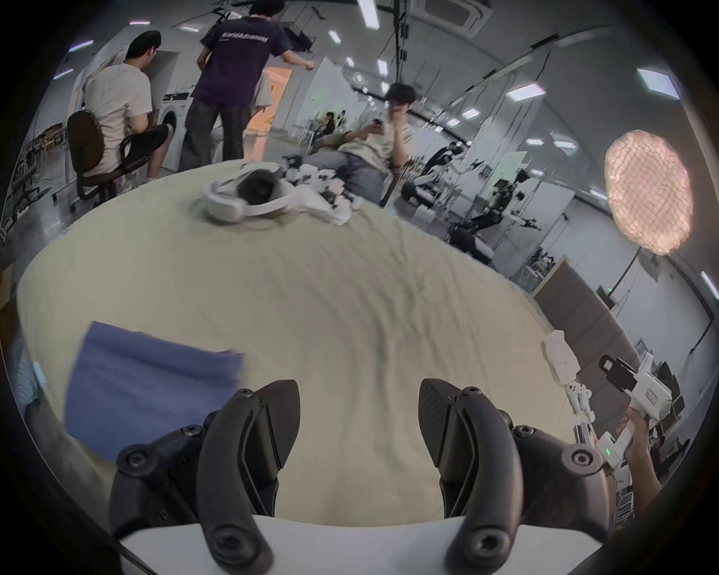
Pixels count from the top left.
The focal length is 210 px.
**i need the depth for point (510, 228)
Give it in mm. Tell me briefly.**
The range from the camera to point (510, 228) is 2978 millimetres.

**Of point (281, 183) and point (467, 410), which sits deeper in the scene? Tell me briefly.**
Between point (281, 183) and point (467, 410), the greater distance from the camera belongs to point (281, 183).

**Camera distance of point (242, 209), in mm? Tell me briefly.**
In camera coordinates, point (242, 209) has a depth of 409 millimetres.

**At what distance from the camera does point (300, 120) appear, in mm? Tell me briefly.**
In camera coordinates, point (300, 120) has a depth of 4862 millimetres.

**What is the distance between point (488, 162) and point (242, 209), measured point to point, in mm? Tell me briefly.**
A string stretched from point (488, 162) to point (242, 209) would measure 6279 millimetres.

**What's the distance from my viewpoint to point (191, 192), in mm? Tell me briefly.**
The z-distance from the camera to point (191, 192) is 461 millimetres.

**Point (488, 162) is how far from the camera, in mm? Tell me briefly.**
From the viewpoint of this photo, point (488, 162) is 4362 millimetres away.

**What's the length of the vector from point (300, 120) to point (467, 410), in mm? Tell me briefly.**
The direct distance between point (300, 120) and point (467, 410) works out to 7182 millimetres.

